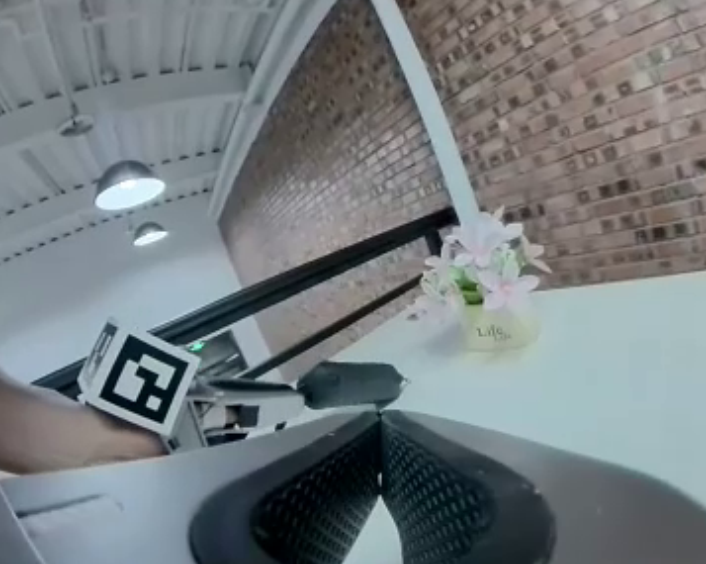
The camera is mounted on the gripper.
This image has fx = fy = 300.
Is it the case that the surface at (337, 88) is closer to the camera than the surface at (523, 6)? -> no
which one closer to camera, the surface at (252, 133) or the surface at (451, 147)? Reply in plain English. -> I'd say the surface at (451, 147).
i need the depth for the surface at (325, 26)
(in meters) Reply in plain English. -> About 1.50 metres.
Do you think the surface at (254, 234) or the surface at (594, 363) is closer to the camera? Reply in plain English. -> Closer: the surface at (594, 363)
